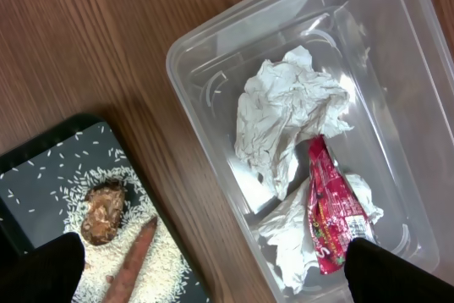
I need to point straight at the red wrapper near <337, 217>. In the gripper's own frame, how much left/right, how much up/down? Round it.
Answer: right: 12 centimeters and down: 11 centimeters
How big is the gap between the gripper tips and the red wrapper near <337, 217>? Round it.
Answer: around 22 centimeters
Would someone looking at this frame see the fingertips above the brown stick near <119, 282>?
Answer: yes
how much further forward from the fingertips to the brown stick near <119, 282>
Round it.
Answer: around 13 centimeters
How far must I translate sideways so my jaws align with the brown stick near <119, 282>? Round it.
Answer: left: 10 centimeters
